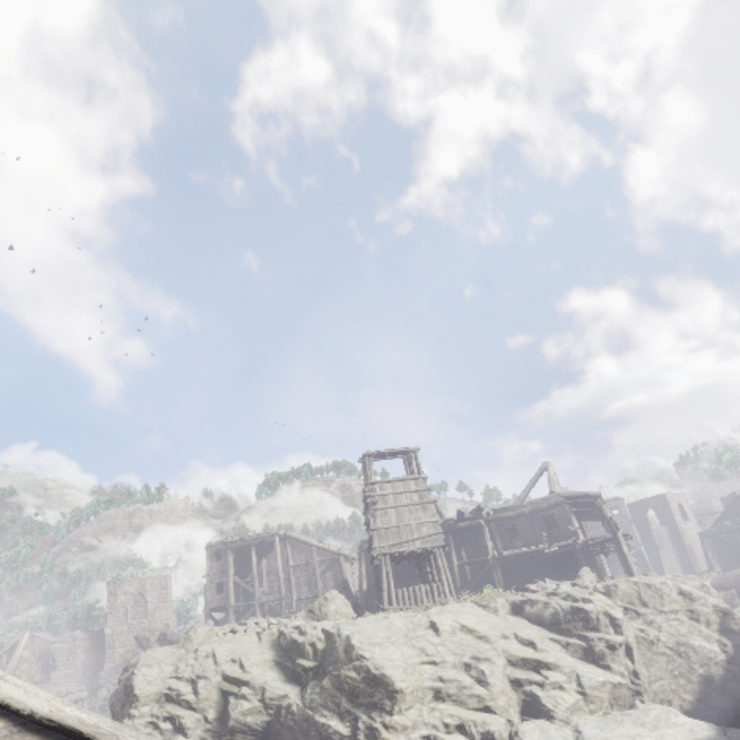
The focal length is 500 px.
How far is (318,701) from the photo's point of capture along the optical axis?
14.1m

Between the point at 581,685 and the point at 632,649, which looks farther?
the point at 632,649

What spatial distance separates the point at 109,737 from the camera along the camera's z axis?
670cm

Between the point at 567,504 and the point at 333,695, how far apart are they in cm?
2349

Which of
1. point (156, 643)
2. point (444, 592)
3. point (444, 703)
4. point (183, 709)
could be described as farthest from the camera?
point (156, 643)

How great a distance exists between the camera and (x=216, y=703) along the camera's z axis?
15131 millimetres

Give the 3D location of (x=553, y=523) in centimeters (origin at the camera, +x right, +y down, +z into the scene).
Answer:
(1358, 1182, 3657)

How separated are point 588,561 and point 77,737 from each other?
2862 centimetres

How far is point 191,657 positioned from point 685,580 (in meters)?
25.1

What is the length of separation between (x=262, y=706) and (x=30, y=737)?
9870mm

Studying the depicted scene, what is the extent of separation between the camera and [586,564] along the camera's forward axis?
27012mm

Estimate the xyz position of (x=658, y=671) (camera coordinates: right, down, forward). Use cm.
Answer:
(1062, 1127, 1759)

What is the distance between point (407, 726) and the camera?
507 inches

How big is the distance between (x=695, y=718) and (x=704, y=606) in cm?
410

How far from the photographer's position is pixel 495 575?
28.5 metres

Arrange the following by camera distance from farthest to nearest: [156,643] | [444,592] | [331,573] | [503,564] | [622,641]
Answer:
[331,573] → [156,643] → [503,564] → [444,592] → [622,641]

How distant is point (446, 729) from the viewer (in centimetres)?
1346

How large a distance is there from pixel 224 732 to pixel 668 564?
229 feet

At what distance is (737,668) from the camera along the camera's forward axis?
17.7 metres

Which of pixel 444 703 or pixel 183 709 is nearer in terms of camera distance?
pixel 444 703

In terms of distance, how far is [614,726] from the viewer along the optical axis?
14292 mm

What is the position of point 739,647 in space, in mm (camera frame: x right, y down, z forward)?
(13858, 10631, 18136)

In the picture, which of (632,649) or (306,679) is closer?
(306,679)
